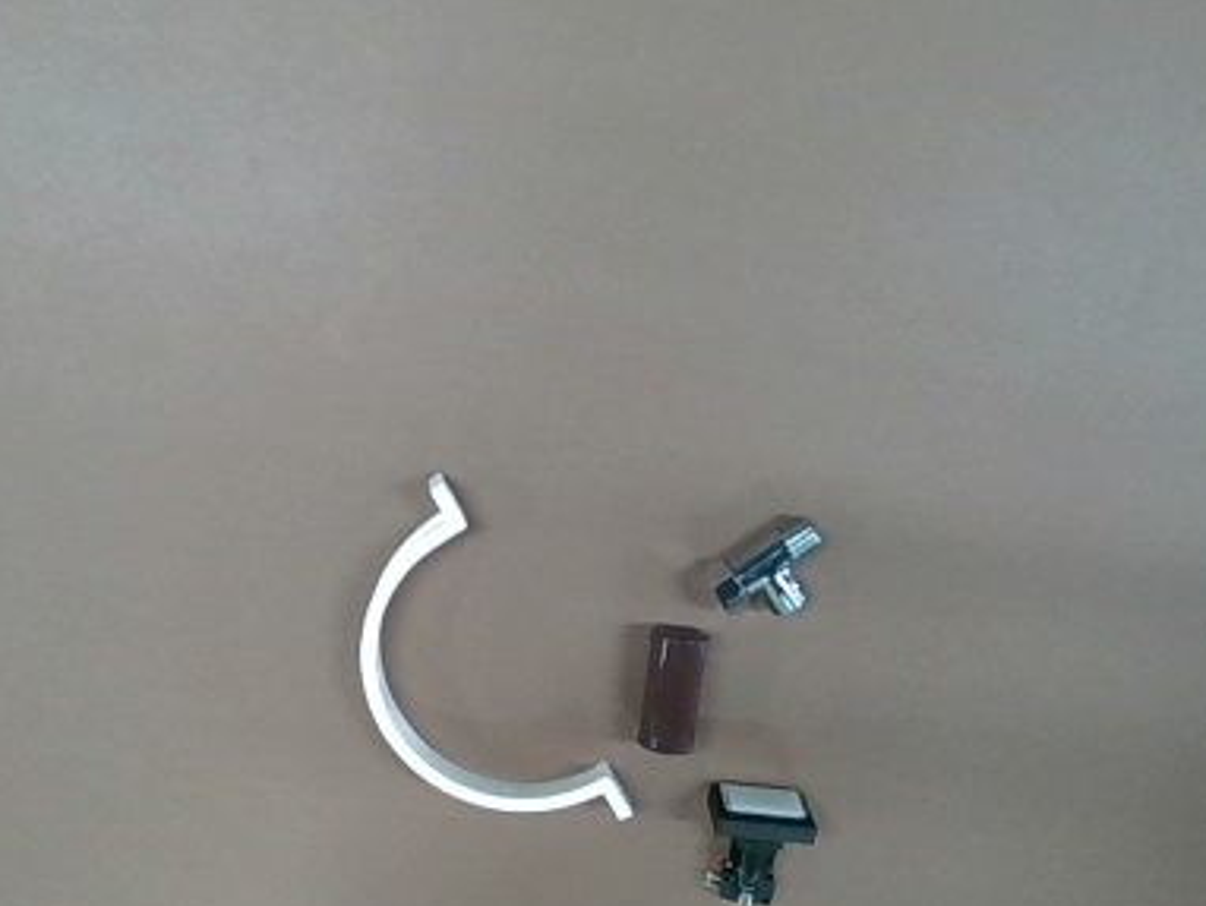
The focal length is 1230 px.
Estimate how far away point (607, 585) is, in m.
0.62
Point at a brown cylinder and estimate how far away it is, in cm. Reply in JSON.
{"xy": [677, 655], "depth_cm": 60.7}
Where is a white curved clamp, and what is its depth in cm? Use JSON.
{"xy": [446, 774], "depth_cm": 63.0}
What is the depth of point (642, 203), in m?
0.59
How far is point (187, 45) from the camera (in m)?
0.58
